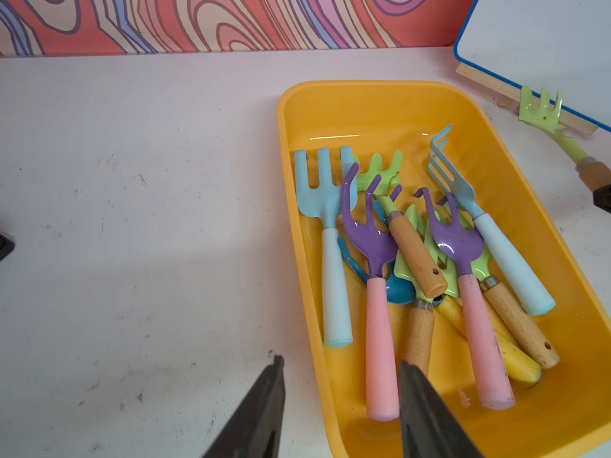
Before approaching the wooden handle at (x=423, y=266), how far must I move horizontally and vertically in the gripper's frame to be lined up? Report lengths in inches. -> right: 3.0; down: 2.4
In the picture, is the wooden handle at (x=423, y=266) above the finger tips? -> yes
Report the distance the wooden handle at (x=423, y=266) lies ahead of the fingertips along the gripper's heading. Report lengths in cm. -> 14.9
